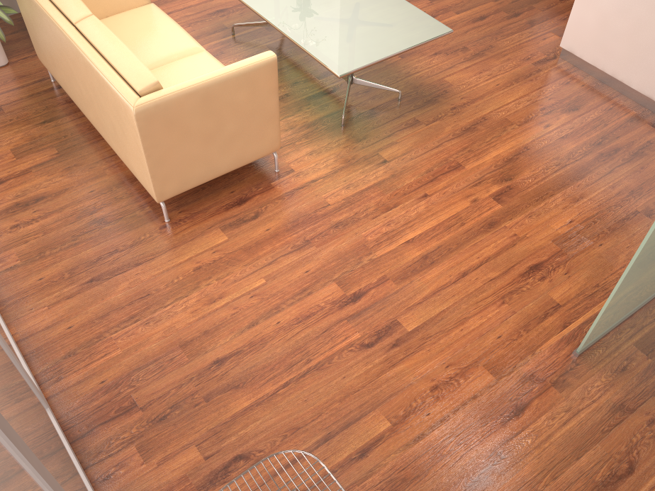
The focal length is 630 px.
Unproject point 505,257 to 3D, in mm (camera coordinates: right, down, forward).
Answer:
(1027, 71, 3612)

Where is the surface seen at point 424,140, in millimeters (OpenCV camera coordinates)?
(665, -710, 4330)

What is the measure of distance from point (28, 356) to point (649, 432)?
9.97 ft

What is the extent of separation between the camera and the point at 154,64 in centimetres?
415

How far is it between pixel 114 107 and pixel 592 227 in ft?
9.30

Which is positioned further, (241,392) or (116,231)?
(116,231)

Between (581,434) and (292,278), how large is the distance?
1.67m

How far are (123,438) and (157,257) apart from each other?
3.65ft

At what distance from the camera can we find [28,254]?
355cm

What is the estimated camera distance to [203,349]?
3.14 metres

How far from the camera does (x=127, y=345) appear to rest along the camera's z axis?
3.15 meters

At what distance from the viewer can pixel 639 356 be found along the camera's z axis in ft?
10.4

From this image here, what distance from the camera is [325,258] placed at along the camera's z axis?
3577 millimetres

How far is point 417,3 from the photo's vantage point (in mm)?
5627

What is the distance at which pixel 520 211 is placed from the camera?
388 centimetres

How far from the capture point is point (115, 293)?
3.38 meters

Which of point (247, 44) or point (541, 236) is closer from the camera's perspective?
point (541, 236)

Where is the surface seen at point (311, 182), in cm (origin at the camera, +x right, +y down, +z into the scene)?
(-10, -40, 402)

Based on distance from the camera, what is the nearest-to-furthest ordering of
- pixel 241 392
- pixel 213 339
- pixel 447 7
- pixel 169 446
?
pixel 169 446
pixel 241 392
pixel 213 339
pixel 447 7

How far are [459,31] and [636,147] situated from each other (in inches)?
70.3

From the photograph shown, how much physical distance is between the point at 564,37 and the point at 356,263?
9.06ft

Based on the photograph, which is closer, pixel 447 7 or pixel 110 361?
pixel 110 361

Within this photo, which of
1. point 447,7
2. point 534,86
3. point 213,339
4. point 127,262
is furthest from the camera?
point 447,7
